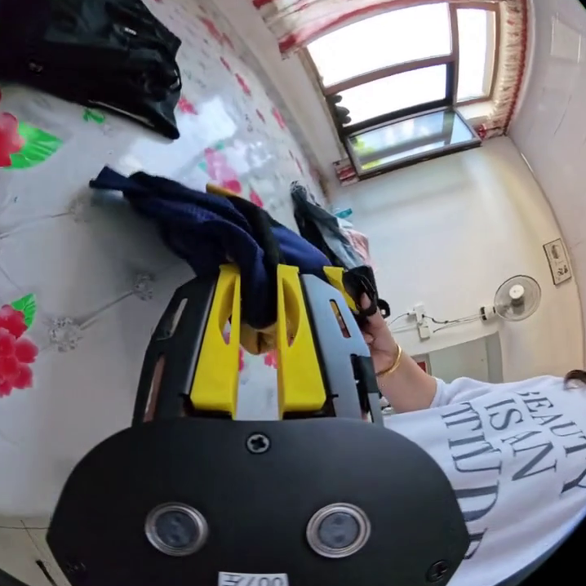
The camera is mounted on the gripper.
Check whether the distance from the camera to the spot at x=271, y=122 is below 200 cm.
yes

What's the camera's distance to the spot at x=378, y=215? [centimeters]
Maybe 213.1 cm.

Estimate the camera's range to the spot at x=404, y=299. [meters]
It's 1.972 m away.

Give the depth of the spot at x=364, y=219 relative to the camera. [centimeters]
About 217.8 cm from the camera.

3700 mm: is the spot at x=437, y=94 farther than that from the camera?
no

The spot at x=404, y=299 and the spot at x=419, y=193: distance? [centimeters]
My estimate is 106.9 cm.

